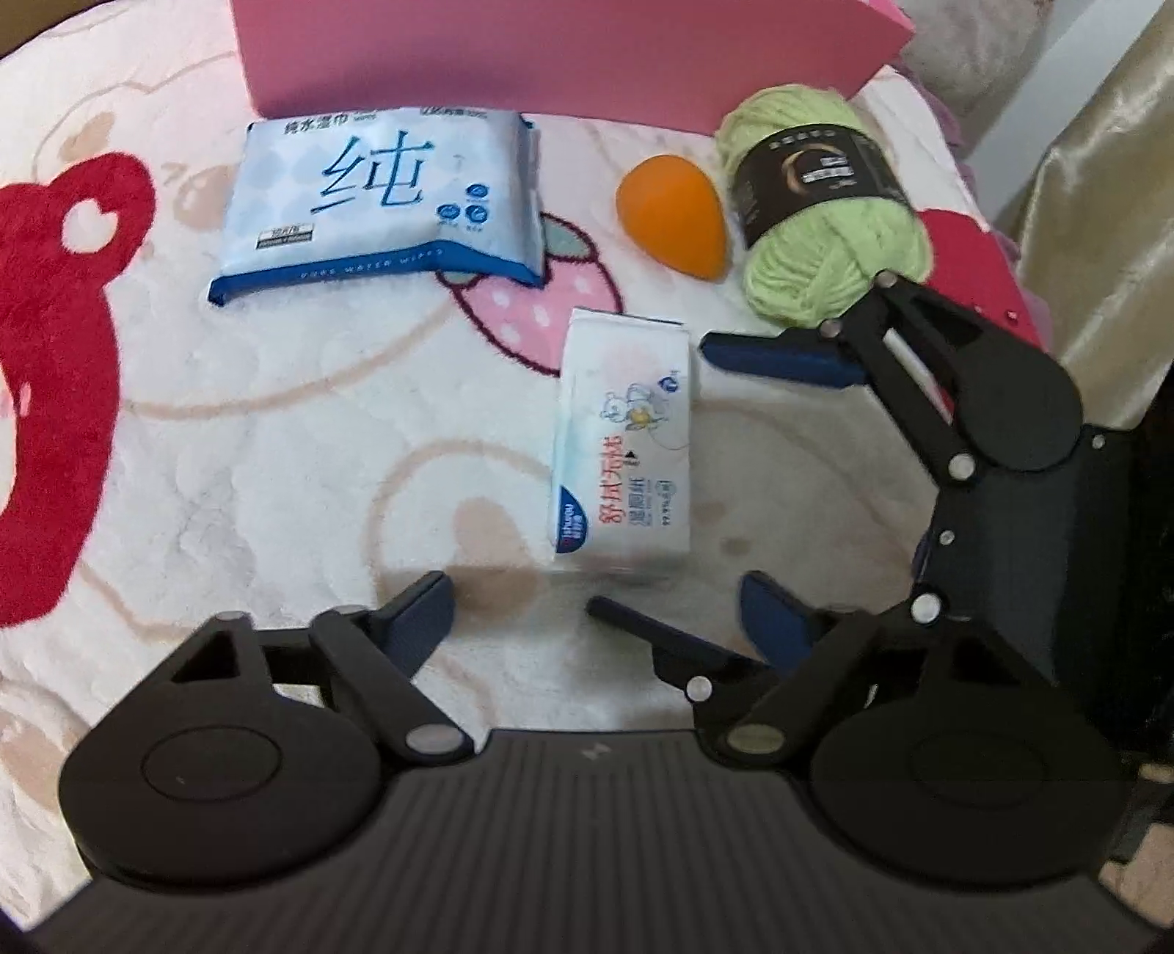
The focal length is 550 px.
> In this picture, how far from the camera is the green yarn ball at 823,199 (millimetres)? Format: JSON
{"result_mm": 169}
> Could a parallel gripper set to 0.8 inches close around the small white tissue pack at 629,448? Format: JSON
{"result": false}
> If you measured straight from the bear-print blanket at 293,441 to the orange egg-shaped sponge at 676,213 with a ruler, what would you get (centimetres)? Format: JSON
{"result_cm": 15}
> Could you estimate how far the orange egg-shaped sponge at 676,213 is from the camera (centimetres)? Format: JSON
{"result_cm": 18}
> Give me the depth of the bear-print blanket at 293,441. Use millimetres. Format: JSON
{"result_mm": 153}
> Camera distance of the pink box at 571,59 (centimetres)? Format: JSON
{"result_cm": 18}
